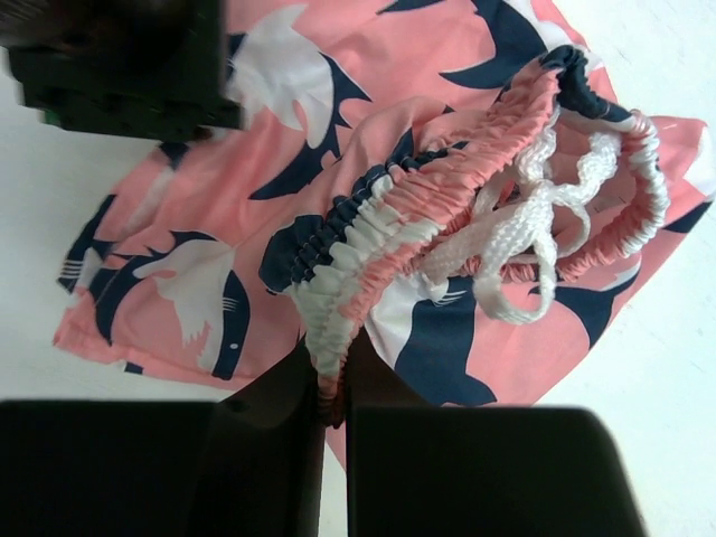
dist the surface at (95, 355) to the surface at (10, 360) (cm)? 5.5 centimeters.
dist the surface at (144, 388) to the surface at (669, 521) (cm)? 49.0 centimeters.
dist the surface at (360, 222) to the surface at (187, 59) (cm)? 9.8 centimeters.
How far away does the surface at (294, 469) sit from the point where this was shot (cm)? 5.1 centimeters.
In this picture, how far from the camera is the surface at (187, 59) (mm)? 152 millimeters.
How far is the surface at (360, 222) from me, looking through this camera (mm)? 107 millimeters.
